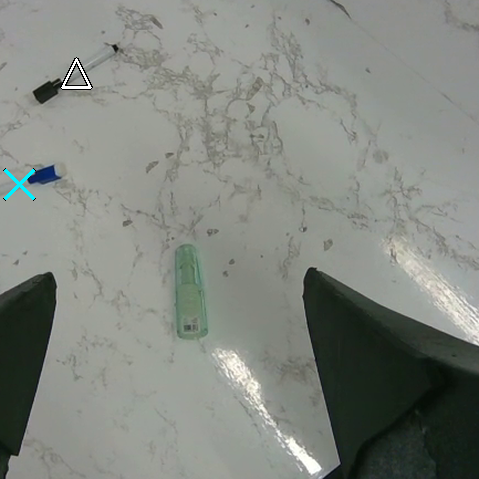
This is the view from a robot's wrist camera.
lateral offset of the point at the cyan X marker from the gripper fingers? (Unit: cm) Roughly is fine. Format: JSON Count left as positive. {"left_cm": 17}
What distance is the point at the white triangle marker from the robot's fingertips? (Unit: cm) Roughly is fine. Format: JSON {"value_cm": 39}
